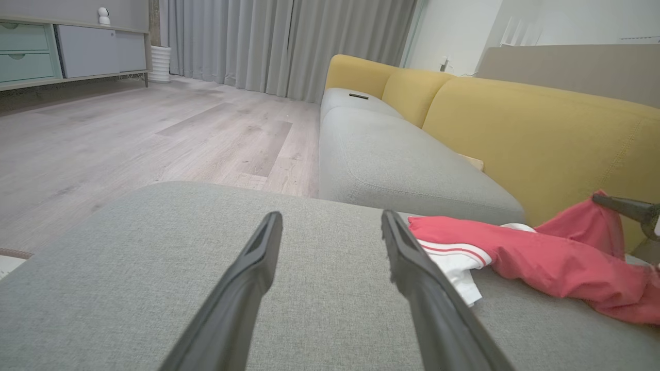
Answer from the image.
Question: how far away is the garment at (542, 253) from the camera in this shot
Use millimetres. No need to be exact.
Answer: Approx. 316 mm.

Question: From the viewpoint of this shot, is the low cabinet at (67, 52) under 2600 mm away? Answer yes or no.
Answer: Yes.

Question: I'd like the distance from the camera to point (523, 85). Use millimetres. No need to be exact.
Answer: Approx. 960 mm.

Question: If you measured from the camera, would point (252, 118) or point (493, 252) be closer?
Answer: Point (493, 252).

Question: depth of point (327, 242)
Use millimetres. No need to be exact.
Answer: Approx. 321 mm.

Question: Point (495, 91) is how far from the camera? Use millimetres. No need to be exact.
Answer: Approx. 1040 mm.

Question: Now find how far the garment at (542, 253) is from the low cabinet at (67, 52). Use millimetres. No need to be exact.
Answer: Approx. 2514 mm.

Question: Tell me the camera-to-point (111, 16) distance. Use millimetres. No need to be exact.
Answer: Approx. 2244 mm.

